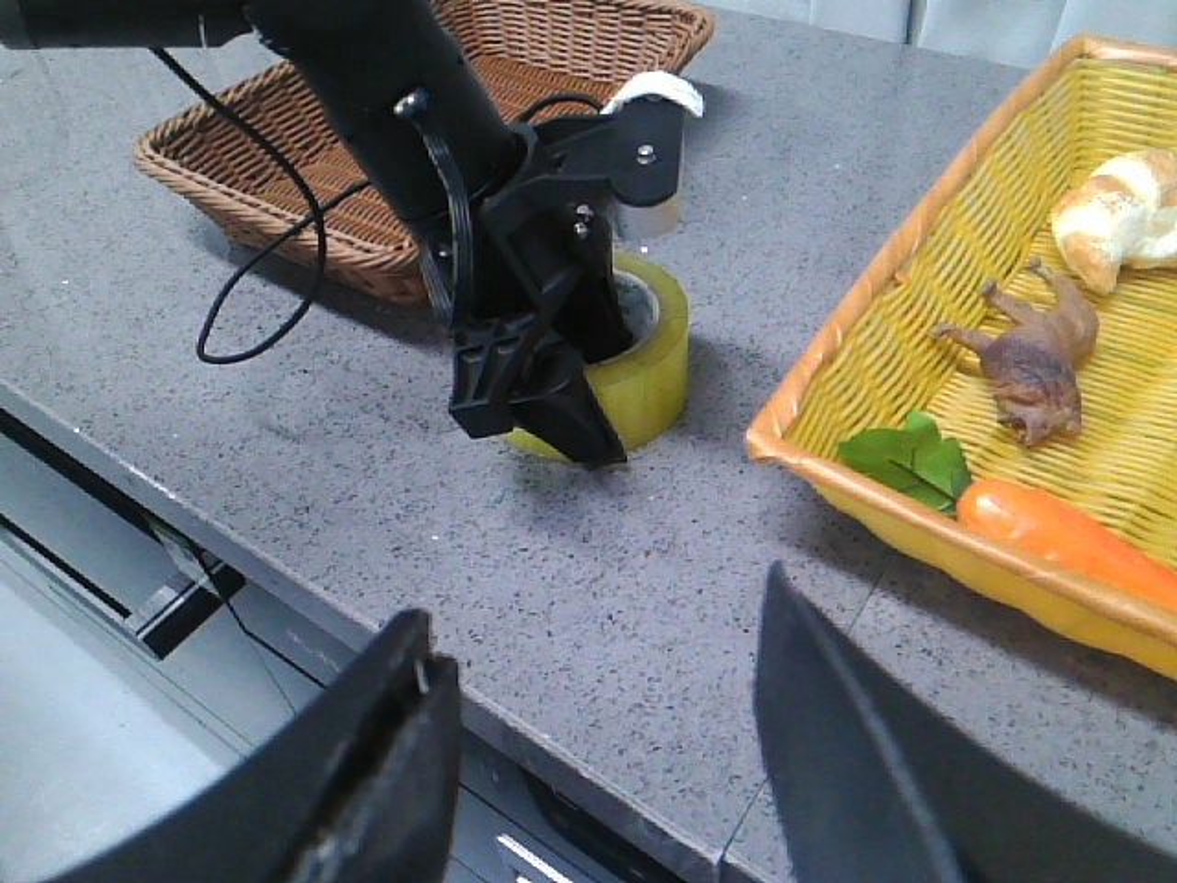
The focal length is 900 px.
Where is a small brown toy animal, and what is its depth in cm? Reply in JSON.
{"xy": [1027, 363], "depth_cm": 41.0}
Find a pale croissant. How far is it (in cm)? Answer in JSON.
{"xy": [1113, 221], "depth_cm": 46.4}
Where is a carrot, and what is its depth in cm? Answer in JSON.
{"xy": [1016, 514], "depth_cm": 34.7}
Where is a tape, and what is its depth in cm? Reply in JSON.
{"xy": [639, 385], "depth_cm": 42.0}
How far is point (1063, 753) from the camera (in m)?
0.328
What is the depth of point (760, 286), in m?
0.530
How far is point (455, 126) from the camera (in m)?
0.331
